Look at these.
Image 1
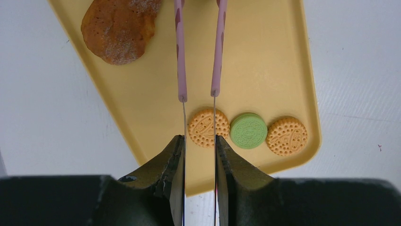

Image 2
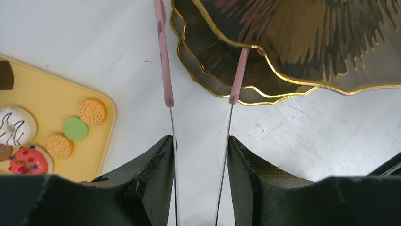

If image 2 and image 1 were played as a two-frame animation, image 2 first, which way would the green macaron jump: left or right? right
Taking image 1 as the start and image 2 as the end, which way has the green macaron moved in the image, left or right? left
